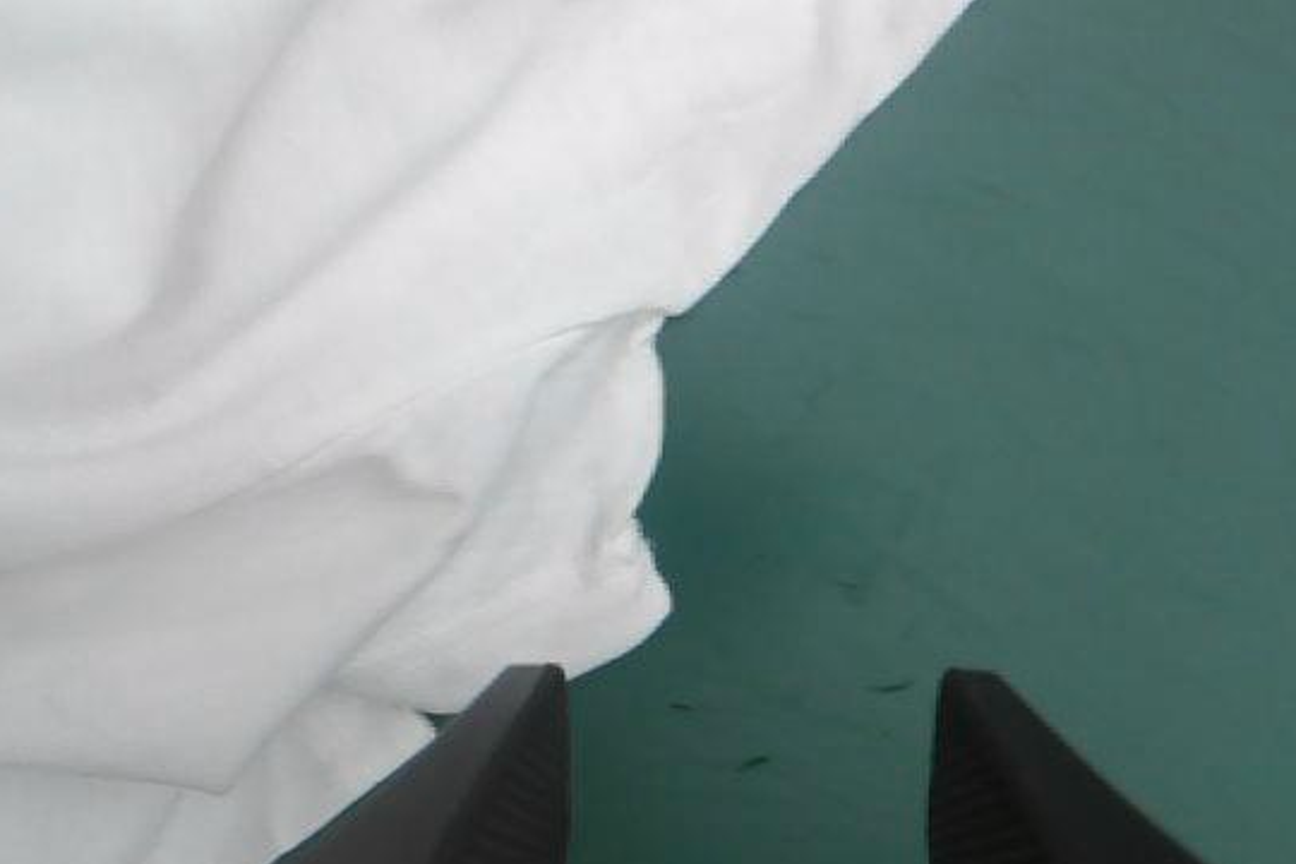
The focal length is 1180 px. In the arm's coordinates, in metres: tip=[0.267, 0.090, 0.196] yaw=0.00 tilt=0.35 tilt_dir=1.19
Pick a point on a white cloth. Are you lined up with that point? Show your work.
White cloth: at (349, 207)
Where the gripper would land: (668, 579)
Offset right in the picture ≈ -0.059 m
Offset up in the picture ≈ 0.069 m
Picture right, in the arm's axes = (cos(yaw), sin(yaw)) = (cos(0.00), sin(0.00)) = (1.000, 0.000)
Picture up, in the arm's axes = (-sin(yaw), cos(yaw)) = (0.000, 1.000)
Move = offset right × picture right + offset up × picture up = -0.059 × (1.000, 0.000) + 0.069 × (0.000, 1.000) = (-0.059, 0.069) m
Goal = tip + move = (0.267, 0.090) + (-0.059, 0.069) = (0.208, 0.159) m
Length of the move = √((-0.059)² + 0.069²) = 0.091 m
Lined up (within 0.02 m)? 0.091 ≥ 0.02, so no
